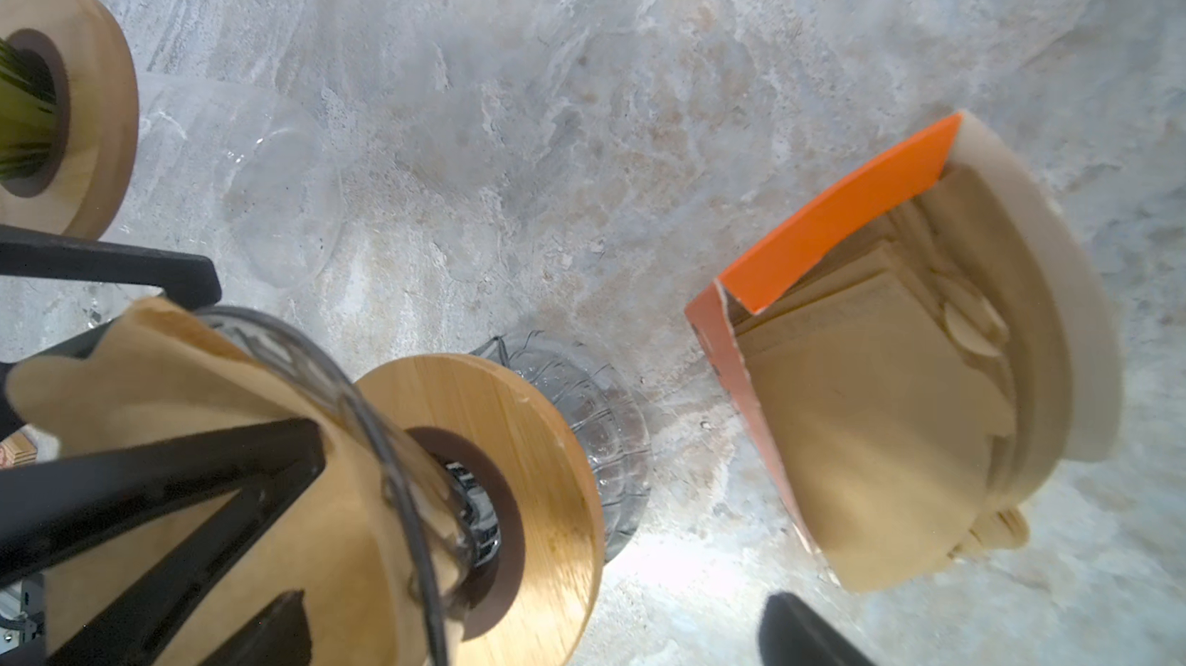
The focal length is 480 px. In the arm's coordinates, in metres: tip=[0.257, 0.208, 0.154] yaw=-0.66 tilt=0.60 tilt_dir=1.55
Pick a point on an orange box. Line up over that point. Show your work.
Orange box: at (954, 141)
Spot straight below the gripper: (580, 550)
Offset right in the image ≈ 0.078 m
Offset up in the image ≈ 0.089 m
Image right, in the arm's axes = (cos(yaw), sin(yaw)) = (cos(-0.66), sin(-0.66)) = (0.790, -0.613)
Image up, in the arm's axes = (-sin(yaw), cos(yaw)) = (0.613, 0.790)
Move = offset right · image right + offset up · image up = 0.078 · (0.790, -0.613) + 0.089 · (0.613, 0.790) = (0.116, 0.022) m
Goal = tip + move = (0.257, 0.208) + (0.116, 0.022) = (0.373, 0.230) m
Length of the move = √(0.116² + 0.022²) = 0.118 m
Lined up before the move (within 0.02 m)? 0.118 ≥ 0.02, so no
